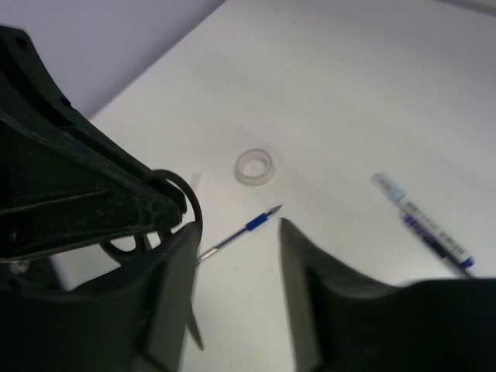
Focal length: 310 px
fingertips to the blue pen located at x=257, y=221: 0.242m
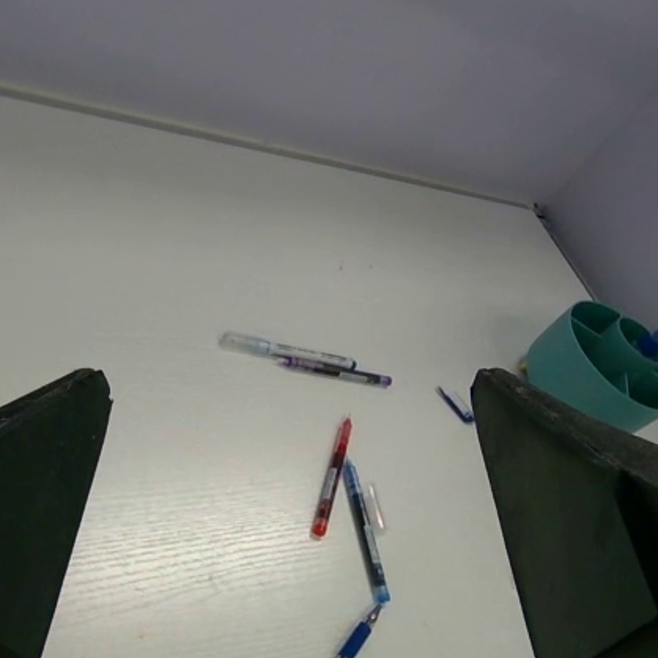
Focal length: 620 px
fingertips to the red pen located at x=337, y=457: 0.387m
